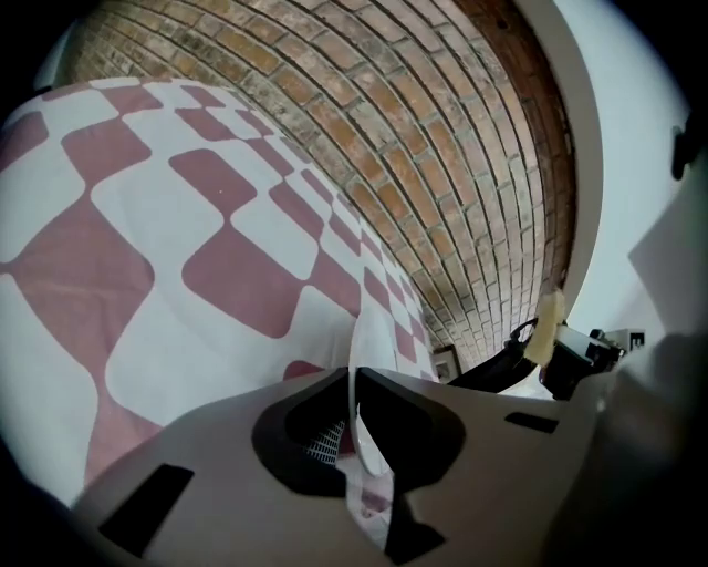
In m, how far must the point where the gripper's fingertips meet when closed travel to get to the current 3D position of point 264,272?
0.103

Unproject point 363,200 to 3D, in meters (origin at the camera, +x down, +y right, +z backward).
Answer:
(-0.215, 0.028, -0.403)

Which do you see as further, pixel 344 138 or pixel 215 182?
pixel 344 138

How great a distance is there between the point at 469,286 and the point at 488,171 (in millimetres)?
416

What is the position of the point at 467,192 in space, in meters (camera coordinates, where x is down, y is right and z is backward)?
(-0.244, 0.302, -0.357)

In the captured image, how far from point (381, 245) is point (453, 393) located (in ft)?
1.406

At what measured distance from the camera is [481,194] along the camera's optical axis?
354mm

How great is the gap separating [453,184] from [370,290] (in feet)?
1.173

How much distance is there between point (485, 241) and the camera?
447mm

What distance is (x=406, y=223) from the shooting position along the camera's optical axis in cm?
43.6

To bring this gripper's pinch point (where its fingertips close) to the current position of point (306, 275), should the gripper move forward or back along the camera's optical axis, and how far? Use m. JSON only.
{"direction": "forward", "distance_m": 0.057}

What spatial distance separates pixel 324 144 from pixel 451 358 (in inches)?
43.59

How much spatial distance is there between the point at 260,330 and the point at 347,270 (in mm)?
156

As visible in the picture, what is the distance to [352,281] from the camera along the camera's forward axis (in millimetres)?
235

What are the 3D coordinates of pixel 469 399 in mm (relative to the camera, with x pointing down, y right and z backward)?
(49, 50, -55)

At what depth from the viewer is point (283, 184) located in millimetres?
205

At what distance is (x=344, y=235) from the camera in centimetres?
29.0

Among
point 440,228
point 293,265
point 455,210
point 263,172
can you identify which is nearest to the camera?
point 293,265

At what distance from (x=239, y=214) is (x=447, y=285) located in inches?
25.53

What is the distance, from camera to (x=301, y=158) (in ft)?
0.974

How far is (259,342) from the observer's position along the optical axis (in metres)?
0.099

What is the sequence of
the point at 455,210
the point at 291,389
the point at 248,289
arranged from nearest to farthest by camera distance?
the point at 291,389, the point at 248,289, the point at 455,210

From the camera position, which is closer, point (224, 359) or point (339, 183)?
point (224, 359)

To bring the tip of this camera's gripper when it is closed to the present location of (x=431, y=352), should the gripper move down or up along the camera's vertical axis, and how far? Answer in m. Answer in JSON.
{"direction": "down", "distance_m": 0.128}

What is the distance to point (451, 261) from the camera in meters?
0.510

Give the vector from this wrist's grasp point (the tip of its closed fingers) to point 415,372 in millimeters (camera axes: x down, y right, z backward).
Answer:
(102, 103, -156)
